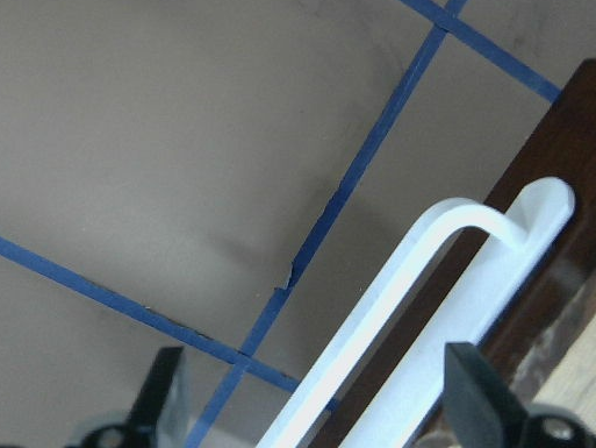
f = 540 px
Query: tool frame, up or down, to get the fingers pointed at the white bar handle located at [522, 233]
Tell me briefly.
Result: You'd move up.
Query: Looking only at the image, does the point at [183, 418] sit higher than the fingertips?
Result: No.
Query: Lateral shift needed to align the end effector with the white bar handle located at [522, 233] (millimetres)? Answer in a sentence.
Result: I need to move sideways to line up with the white bar handle located at [522, 233], and the move is 69 mm to the right.
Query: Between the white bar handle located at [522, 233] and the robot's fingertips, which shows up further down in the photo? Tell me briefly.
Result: The robot's fingertips are further down in the photo.
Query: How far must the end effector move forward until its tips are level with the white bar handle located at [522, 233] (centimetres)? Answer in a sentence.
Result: Moving straight along its axis, the tool tip reaches the level of the white bar handle located at [522, 233] after 1.9 cm.
